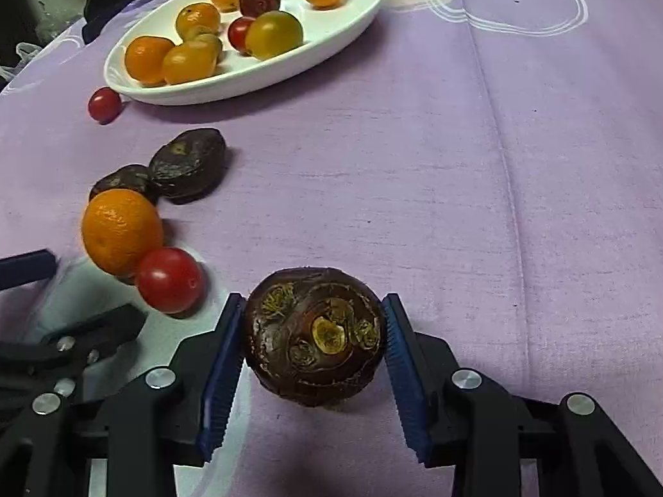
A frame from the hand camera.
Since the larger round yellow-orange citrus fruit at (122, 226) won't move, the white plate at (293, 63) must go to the left in the image to meet it.
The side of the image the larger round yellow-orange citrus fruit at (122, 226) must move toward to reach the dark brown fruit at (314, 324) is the right.
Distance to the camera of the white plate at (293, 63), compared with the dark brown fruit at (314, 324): farther.
